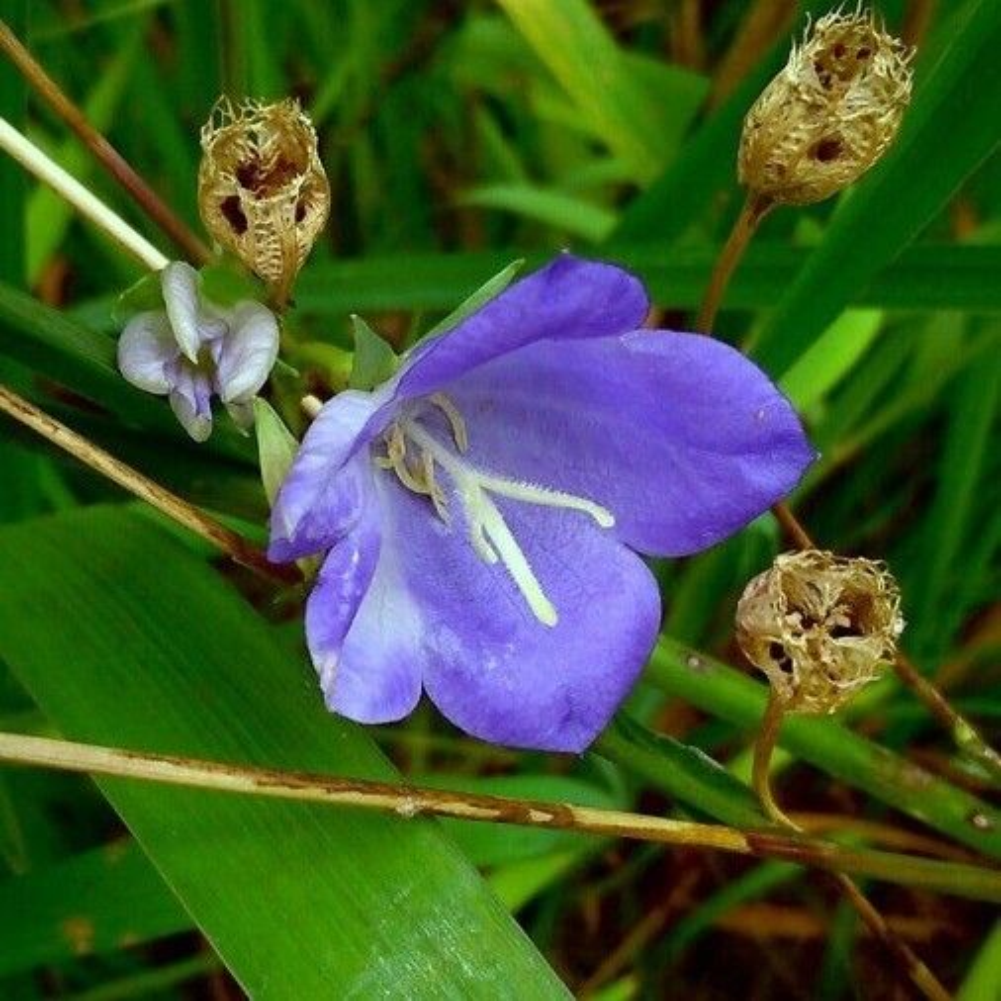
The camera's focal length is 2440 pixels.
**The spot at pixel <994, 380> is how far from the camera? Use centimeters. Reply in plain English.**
The depth is 25.4cm.

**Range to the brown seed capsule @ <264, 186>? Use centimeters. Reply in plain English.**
15.4cm, roughly.

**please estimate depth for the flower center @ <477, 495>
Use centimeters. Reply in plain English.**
17.2cm.

